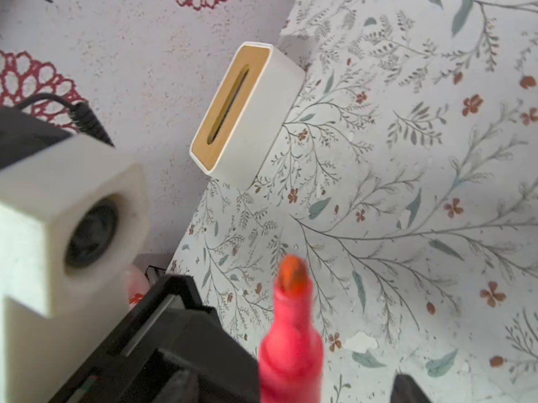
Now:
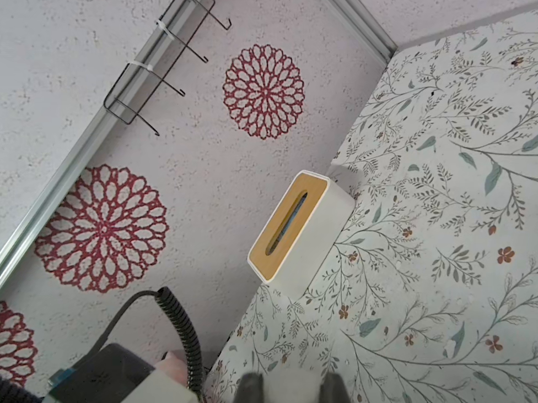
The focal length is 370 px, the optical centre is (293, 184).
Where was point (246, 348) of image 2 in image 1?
[198, 246]
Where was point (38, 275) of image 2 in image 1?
out of view
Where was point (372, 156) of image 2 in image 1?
[324, 17]
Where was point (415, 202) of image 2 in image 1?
[371, 61]
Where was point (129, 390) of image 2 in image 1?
moved
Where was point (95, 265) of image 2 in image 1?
hidden
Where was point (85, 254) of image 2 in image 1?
out of view
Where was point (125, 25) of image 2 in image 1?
out of view
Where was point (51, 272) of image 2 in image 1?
out of view
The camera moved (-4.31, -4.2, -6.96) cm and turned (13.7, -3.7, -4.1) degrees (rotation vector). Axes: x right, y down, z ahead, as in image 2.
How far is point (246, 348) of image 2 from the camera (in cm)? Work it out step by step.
In image 1: (198, 246)
Lens distortion: small, but non-square pixels can throw off triangulation
Depth by eye ≈ 60.8 cm
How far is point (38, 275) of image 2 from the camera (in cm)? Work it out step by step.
In image 1: out of view, so can't triangulate
Depth by eye ≈ 60.2 cm
